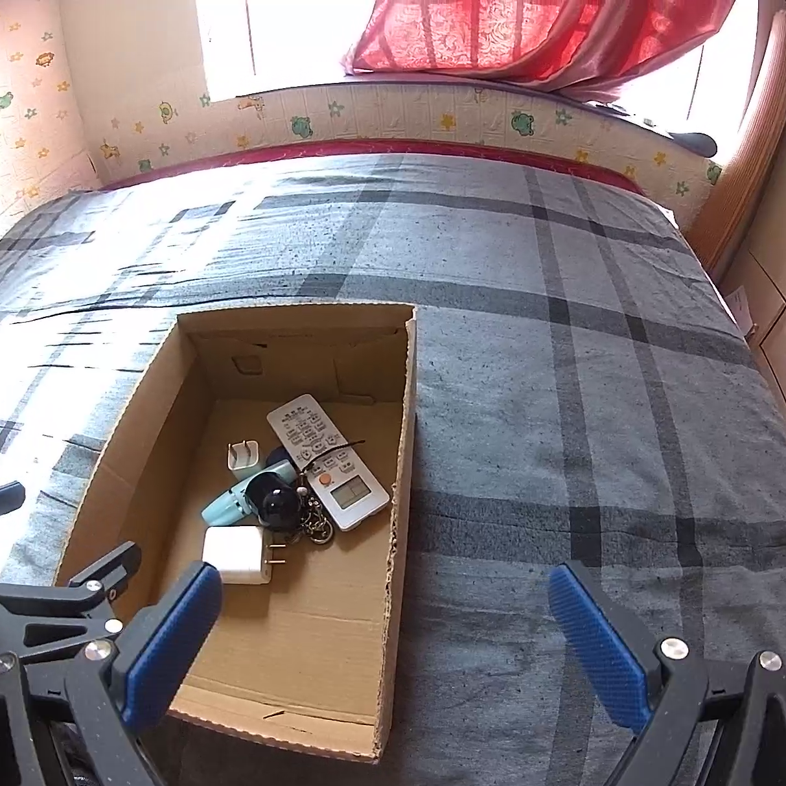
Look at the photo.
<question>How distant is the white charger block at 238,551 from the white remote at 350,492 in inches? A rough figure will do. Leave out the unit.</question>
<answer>4</answer>
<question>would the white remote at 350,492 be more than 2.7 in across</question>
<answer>nope</answer>
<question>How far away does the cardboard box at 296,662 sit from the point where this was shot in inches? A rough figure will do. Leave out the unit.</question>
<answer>10</answer>
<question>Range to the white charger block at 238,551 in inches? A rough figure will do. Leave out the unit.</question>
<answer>11</answer>
